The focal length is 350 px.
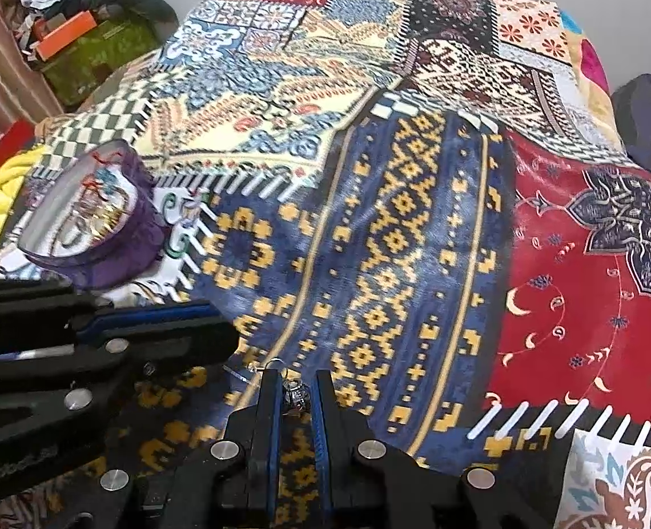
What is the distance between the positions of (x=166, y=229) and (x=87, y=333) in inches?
3.92

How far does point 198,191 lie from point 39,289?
0.345 ft

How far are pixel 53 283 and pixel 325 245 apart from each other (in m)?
0.125

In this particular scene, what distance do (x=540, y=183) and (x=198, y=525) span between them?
0.188 meters

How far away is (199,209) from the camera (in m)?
0.187

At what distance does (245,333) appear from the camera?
0.153m

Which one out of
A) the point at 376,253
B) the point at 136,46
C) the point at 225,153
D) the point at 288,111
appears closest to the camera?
the point at 376,253

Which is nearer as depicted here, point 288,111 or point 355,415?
point 355,415

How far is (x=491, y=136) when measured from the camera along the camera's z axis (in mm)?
163

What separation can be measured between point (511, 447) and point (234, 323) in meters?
0.127

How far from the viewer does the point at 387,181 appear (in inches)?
6.45

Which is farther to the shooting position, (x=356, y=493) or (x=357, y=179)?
(x=357, y=179)

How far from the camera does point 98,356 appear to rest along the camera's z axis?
3.21 inches

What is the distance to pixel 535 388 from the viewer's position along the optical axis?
93 millimetres

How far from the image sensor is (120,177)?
0.190 metres

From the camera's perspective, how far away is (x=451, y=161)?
0.160 meters

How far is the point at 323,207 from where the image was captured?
168 millimetres

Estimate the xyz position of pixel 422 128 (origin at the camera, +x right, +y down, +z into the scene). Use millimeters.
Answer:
(53, -73, 173)

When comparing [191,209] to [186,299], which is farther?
[191,209]

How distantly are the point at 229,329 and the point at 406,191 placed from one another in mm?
101

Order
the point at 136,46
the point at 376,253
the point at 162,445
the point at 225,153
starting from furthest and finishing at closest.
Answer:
the point at 136,46 > the point at 225,153 > the point at 376,253 > the point at 162,445

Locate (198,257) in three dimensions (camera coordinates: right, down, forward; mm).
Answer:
(-67, -4, 179)

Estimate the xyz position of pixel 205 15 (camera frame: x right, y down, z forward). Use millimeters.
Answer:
(-196, -451, 486)
